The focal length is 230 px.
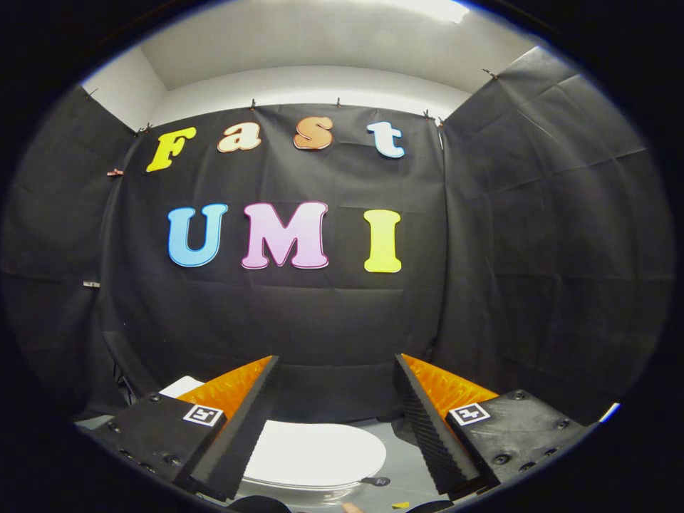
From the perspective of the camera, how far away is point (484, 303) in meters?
0.80

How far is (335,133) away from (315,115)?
21.6cm

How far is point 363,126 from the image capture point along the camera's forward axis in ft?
3.69

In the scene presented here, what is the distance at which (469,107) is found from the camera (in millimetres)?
802

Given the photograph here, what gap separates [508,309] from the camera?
2.205 feet

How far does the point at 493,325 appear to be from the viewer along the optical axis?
72.8cm

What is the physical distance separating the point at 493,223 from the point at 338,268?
66.3 centimetres

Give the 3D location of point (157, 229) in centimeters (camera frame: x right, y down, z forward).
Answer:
(-87.5, -15.8, 85.1)

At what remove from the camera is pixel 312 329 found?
0.86 metres

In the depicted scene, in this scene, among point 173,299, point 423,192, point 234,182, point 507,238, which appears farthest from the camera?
point 423,192

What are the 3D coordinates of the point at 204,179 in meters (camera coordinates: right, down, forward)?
(-0.667, -0.435, 0.941)

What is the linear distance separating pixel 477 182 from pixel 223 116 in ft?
4.85

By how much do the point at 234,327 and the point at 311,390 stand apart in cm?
44.6

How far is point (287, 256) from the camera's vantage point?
0.91 m

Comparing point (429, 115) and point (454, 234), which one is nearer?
point (454, 234)

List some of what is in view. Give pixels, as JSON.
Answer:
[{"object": "small yellow scrap", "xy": [400, 505]}, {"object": "grey floor", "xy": [410, 463]}, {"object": "white toilet lid", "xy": [313, 454]}]

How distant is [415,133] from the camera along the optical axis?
1.15 meters

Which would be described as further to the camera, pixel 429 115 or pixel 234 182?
pixel 429 115
